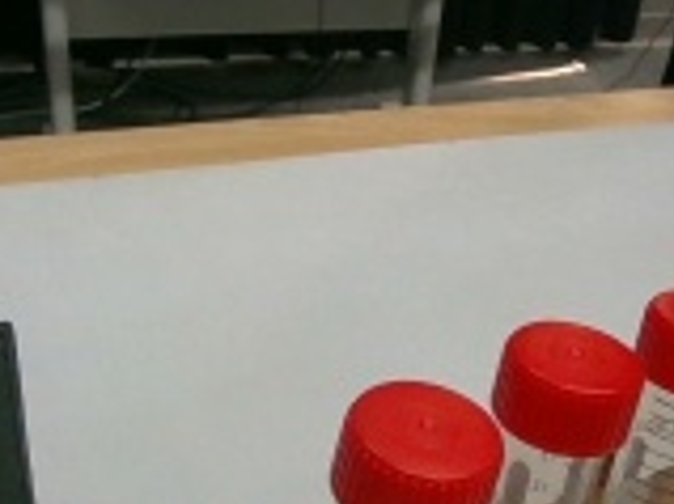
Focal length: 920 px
the spot at pixel x=192, y=133 depth estimate: 2 feet
distance from the spot at pixel x=659, y=205 to the spot at pixel x=239, y=65: 6 feet
the spot at pixel x=31, y=10–the spot at pixel x=65, y=86 distance: 2 feet
depth at the spot at pixel x=239, y=65: 8 feet
the spot at pixel x=519, y=78 distance to camera: 8 feet
less depth (the spot at pixel x=659, y=205 vs the spot at pixel x=31, y=10): The spot at pixel x=659, y=205
z offset the spot at pixel x=65, y=86 from the spot at pixel x=464, y=252: 4 feet
